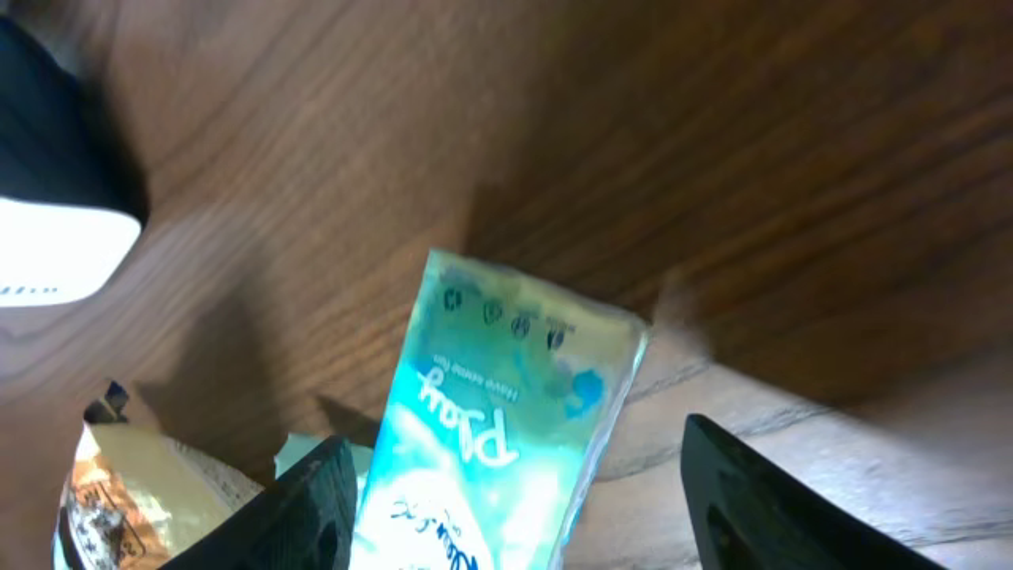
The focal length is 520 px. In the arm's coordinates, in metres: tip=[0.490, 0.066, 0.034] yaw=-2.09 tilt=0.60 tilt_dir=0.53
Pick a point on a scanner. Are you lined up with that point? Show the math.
Scanner: at (56, 238)
Going straight down, the gripper lands at: (525, 451)
Gap right in the image ≈ -0.215 m
Gap up in the image ≈ 0.035 m
Image right, in the arm's axes = (cos(yaw), sin(yaw)) = (cos(-2.09), sin(-2.09)) = (-0.496, -0.868)
Image up, in the arm's axes = (-sin(yaw), cos(yaw)) = (0.868, -0.496)
Move = gap right × image right + gap up × image up = -0.215 × (-0.496, -0.868) + 0.035 × (0.868, -0.496) = (0.137, 0.169) m
Target = tip + move = (0.490, 0.066) + (0.137, 0.169) = (0.627, 0.235) m
Length of the move = √(0.137² + 0.169²) = 0.218 m
Lined up (within 0.02 m)? 0.218 ≥ 0.02, so no
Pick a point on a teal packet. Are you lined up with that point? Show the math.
Teal packet: at (493, 428)
Going straight down, the gripper lands at: (525, 451)
Gap right in the image ≈ -0.008 m
Gap up in the image ≈ 0.004 m
Image right, in the arm's axes = (cos(yaw), sin(yaw)) = (cos(-2.09), sin(-2.09)) = (-0.496, -0.868)
Image up, in the arm's axes = (-sin(yaw), cos(yaw)) = (0.868, -0.496)
Move = gap right × image right + gap up × image up = -0.008 × (-0.496, -0.868) + 0.004 × (0.868, -0.496) = (0.007, 0.005) m
Target = tip + move = (0.490, 0.066) + (0.007, 0.005) = (0.497, 0.071) m
Length of the move = √(0.007² + 0.005²) = 0.009 m
Lined up (within 0.02 m)? 0.009 < 0.02, so yes
